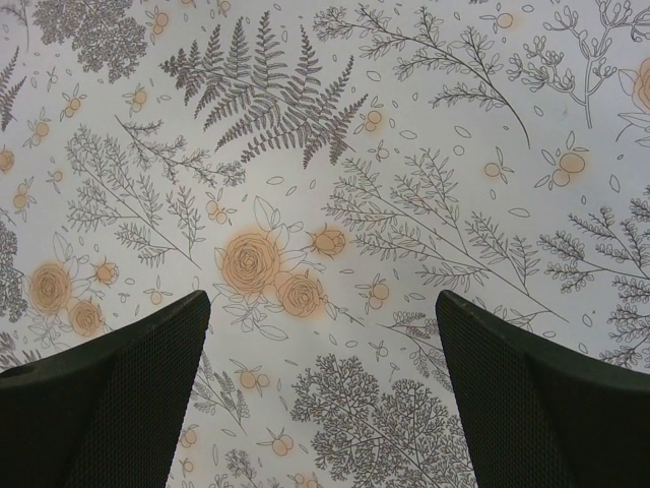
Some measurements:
What is the depth value of the spot at <409, 164>? -> Approx. 24.5cm
How far is it from the spot at <524, 340> over to the spot at <409, 164>? -> Approx. 16.7cm
how far the spot at <623, 52> from the spot at <515, 191> -> Approx. 9.4cm
Say how far the spot at <47, 345> is from the spot at <525, 350>. -> Approx. 34.5cm
